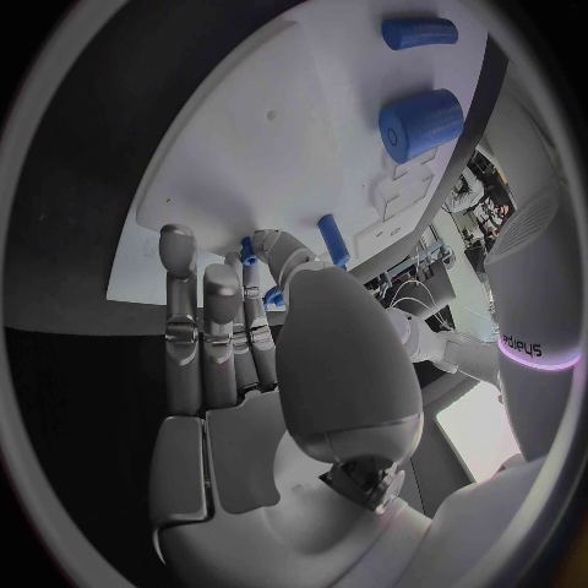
Operator: Point to a peg. Don't guess: give 'absent' if it isn't shown.
Robot: (332,239)
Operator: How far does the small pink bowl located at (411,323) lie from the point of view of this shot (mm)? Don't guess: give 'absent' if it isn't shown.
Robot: absent
